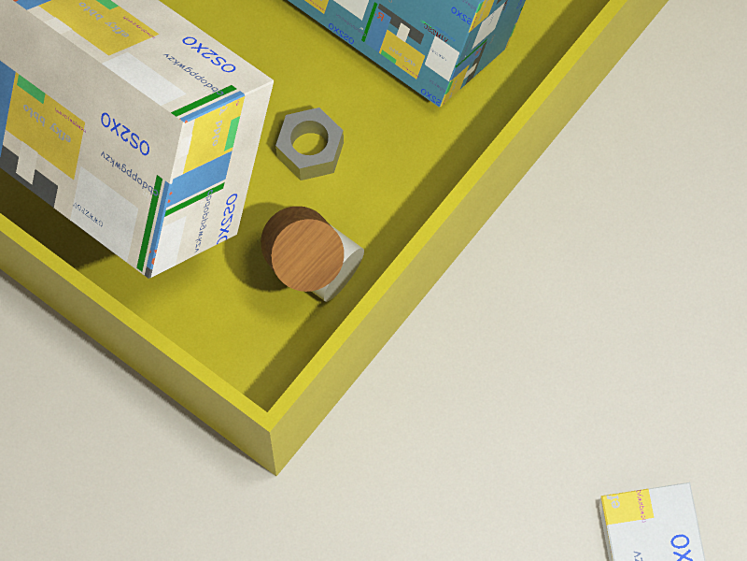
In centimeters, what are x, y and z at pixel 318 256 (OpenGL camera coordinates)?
(-2.8, 1.2, -161.0)

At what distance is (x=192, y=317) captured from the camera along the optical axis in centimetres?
167.3

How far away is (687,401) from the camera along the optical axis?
5.429 ft

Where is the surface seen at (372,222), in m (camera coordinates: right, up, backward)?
(-0.001, 0.031, -1.690)

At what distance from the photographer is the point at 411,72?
5.517 feet

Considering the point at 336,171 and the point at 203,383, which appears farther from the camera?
the point at 336,171

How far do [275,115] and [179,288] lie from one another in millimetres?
112

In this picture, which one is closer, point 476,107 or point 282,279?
point 282,279

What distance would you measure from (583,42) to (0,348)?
0.347 meters

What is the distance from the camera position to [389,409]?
1656 mm

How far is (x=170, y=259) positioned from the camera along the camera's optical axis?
1565mm

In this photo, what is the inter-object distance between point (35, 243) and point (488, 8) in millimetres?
265

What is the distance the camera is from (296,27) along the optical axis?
68.16 inches

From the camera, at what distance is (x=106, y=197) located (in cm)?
155.9

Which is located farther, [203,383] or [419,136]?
[419,136]

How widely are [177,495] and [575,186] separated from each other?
27.2cm

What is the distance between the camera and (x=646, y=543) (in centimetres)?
160.6

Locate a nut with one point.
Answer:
[303, 126]
